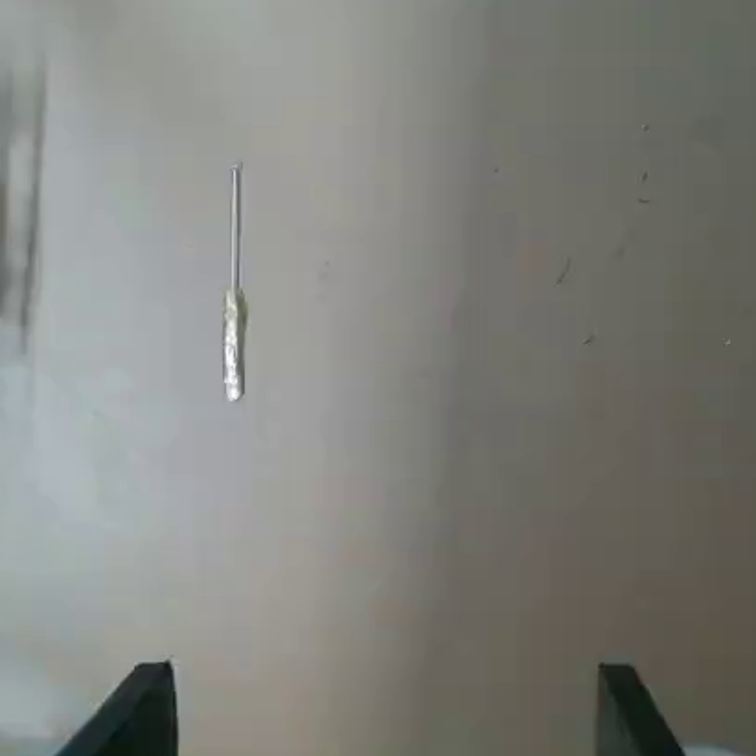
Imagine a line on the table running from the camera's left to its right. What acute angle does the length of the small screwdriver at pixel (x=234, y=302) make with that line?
88 degrees

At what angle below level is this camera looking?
80 degrees

